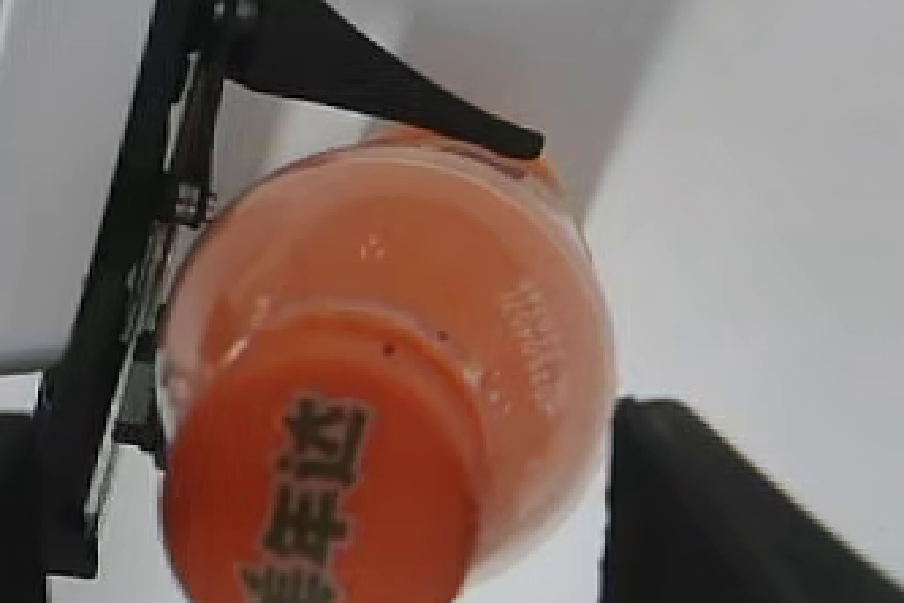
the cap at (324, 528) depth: 0.12 meters
